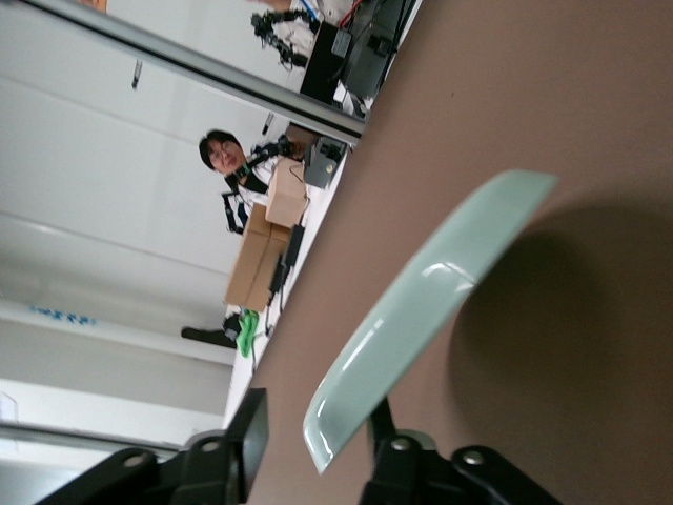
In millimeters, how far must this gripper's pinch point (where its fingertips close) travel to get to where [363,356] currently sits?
34

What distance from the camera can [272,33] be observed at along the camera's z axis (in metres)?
1.197

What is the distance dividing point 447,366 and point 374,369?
12.9cm

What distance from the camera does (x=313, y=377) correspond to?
0.583m

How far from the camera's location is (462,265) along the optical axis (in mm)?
175

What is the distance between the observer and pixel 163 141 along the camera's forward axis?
8.166 feet

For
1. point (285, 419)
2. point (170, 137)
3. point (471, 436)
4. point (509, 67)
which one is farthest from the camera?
point (170, 137)

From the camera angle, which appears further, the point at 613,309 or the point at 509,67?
the point at 509,67

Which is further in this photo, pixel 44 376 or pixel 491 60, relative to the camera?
pixel 44 376

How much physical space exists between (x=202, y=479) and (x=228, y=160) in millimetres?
2199

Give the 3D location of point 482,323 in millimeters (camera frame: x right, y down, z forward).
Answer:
(94, 44, 268)

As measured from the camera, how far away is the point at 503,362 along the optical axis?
0.239 meters

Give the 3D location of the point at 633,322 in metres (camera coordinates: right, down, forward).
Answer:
(0.126, 0.028, 0.173)

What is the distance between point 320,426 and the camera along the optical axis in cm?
18.7

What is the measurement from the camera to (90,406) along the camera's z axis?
277.6 centimetres

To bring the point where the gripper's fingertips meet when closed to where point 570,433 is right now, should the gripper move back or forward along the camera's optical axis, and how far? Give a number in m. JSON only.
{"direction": "forward", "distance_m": 0.021}

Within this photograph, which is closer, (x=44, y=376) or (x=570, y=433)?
(x=570, y=433)

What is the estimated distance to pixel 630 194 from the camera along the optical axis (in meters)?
0.192

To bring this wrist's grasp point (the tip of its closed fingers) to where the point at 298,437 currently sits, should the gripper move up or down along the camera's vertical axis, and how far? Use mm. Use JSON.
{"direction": "down", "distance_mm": 191}

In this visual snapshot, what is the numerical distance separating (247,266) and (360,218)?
2.340ft

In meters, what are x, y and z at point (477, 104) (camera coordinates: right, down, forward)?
(0.122, -0.135, 0.360)

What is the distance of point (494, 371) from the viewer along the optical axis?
0.243 meters

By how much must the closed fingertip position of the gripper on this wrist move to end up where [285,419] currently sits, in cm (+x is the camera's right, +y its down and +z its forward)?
(-7.8, 20.0, 49.3)

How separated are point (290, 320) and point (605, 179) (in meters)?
0.704

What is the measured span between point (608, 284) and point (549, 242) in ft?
0.157

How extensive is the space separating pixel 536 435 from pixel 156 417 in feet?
10.465

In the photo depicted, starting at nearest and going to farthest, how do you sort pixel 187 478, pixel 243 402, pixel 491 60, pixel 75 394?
pixel 187 478, pixel 243 402, pixel 491 60, pixel 75 394
